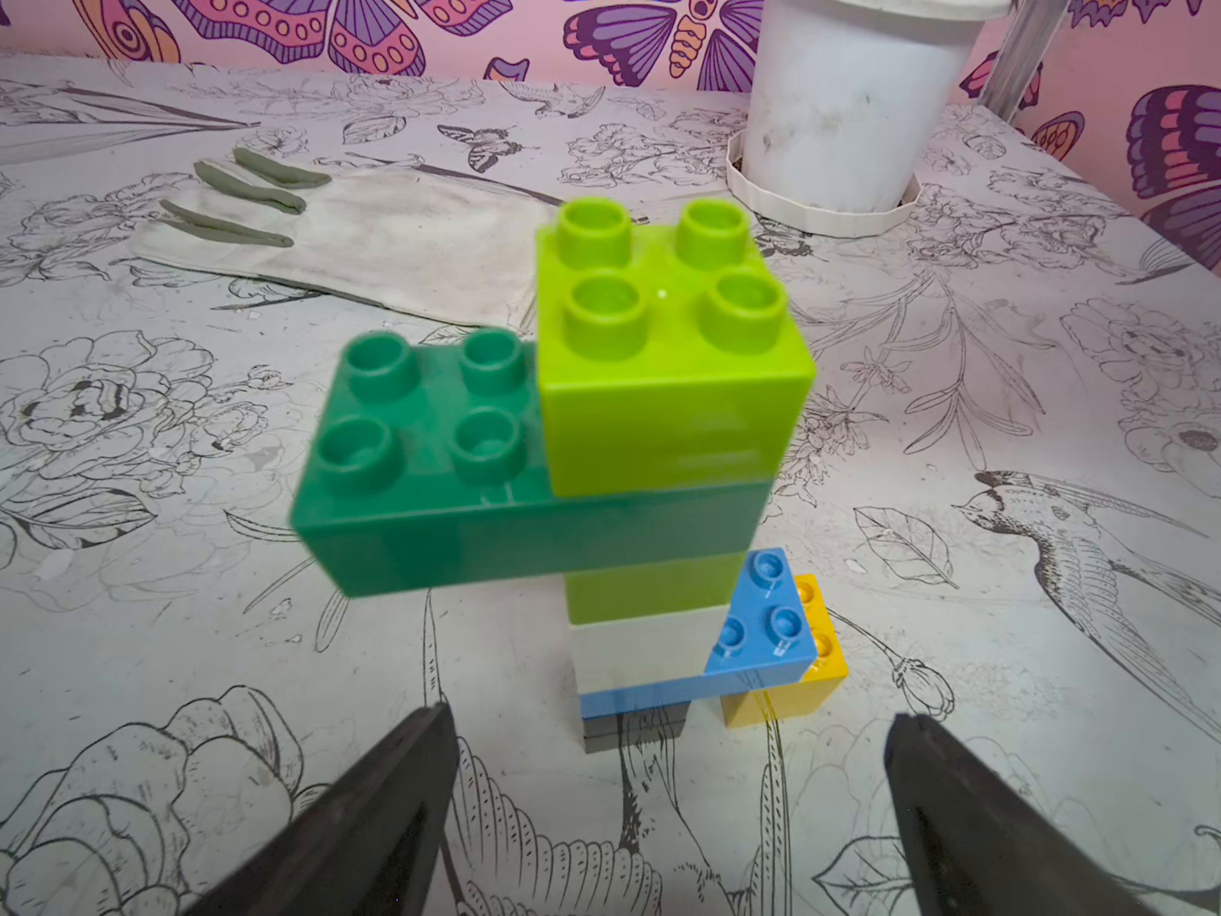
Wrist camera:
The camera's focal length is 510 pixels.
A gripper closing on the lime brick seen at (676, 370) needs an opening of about 3.1 centimeters.
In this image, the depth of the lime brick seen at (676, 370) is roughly 5.7 centimeters.
